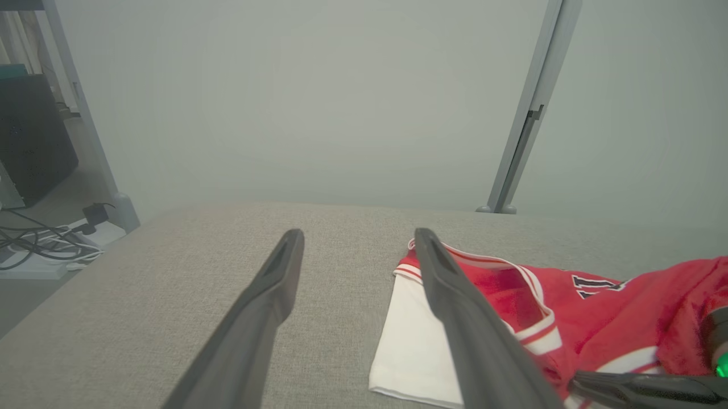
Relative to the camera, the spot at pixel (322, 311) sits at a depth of 0.249 m.
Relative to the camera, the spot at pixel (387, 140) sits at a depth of 0.671 m.
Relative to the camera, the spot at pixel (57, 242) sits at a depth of 0.878 m.
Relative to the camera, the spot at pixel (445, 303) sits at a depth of 0.078 m.
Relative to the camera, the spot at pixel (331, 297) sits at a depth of 0.264 m.
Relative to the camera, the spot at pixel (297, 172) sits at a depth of 0.706 m.
